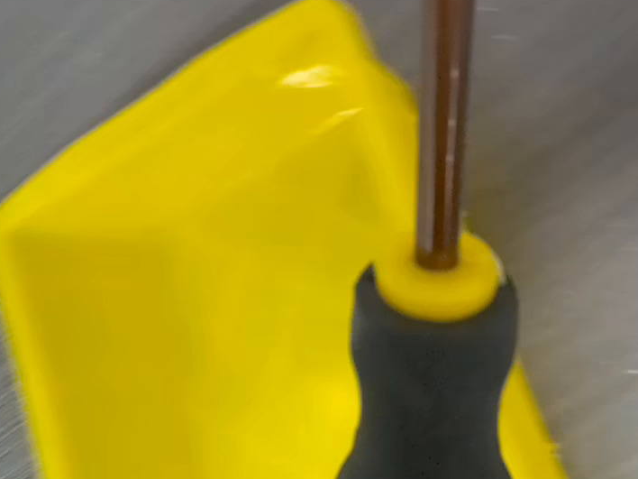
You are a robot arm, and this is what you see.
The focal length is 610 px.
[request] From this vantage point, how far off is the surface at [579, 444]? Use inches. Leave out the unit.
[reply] 8.9
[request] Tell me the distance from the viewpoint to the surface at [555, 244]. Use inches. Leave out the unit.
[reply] 9.1
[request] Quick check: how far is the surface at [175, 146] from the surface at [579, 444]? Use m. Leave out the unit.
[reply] 0.191
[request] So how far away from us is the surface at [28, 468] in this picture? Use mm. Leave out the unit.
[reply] 399
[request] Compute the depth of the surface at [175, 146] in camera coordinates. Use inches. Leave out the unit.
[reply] 9.9
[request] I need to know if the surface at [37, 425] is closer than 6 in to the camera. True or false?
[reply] false
